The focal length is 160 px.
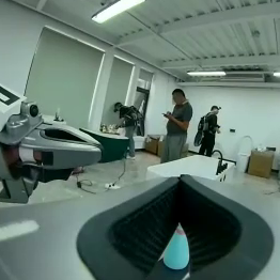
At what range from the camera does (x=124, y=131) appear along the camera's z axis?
13.895ft

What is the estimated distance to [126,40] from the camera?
3.343 m

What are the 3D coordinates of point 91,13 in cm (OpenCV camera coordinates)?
(-110.7, -238.6, 260.5)

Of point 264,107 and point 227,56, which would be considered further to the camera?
point 264,107

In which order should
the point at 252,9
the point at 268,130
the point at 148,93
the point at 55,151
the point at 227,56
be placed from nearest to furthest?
the point at 55,151 < the point at 252,9 < the point at 227,56 < the point at 268,130 < the point at 148,93

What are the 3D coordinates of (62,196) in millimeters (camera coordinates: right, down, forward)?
(-1049, 772, 2212)

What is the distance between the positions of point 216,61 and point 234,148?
2.782m

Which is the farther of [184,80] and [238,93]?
[184,80]

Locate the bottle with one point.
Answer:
[176, 249]

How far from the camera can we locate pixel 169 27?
7.887ft

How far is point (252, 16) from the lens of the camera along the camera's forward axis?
1357 millimetres

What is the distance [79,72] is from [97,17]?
1723 mm

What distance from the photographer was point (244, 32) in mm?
2017

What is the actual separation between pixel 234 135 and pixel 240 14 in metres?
3.801

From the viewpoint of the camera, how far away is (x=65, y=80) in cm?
357.5

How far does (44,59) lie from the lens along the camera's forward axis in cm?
311.2

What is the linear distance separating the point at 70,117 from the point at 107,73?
1.456 metres

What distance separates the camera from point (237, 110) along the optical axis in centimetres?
436.4
